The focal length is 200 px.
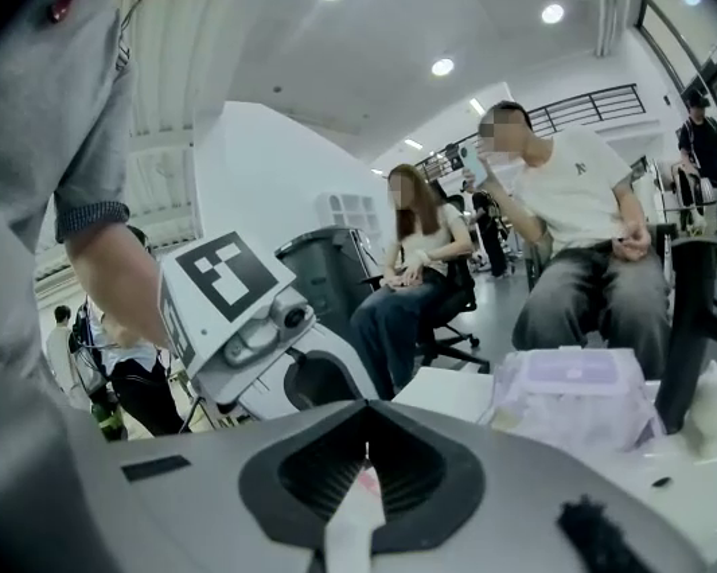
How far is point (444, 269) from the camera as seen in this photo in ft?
3.357

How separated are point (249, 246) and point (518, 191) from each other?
0.950 m

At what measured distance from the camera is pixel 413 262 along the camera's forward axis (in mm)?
894

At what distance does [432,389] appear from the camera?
283mm

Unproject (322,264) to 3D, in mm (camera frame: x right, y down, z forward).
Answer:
(-241, -148, 1339)

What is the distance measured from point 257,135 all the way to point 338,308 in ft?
8.789

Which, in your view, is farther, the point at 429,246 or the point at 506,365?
the point at 429,246

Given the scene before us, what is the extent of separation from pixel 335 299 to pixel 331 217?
1720mm

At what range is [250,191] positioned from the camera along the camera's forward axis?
84.96 inches

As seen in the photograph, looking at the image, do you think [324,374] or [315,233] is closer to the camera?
[324,374]

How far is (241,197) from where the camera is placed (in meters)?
2.066

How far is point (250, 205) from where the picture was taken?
2139 millimetres

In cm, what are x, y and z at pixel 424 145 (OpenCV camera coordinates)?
(220.1, -491.5, 609.2)

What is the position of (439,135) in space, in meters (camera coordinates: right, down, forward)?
(2.545, -5.006, 5.533)

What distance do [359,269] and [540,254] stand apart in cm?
110.9

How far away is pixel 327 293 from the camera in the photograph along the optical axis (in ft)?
4.441

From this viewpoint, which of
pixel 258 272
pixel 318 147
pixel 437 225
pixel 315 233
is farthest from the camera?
pixel 318 147

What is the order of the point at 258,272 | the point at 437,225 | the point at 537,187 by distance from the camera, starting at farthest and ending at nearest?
1. the point at 437,225
2. the point at 537,187
3. the point at 258,272

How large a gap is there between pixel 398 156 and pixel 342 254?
690.4 centimetres

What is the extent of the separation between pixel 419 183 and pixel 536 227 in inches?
24.71

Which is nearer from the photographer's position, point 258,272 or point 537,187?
point 258,272

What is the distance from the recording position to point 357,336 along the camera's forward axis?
2.606 ft

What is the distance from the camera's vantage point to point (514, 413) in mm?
135
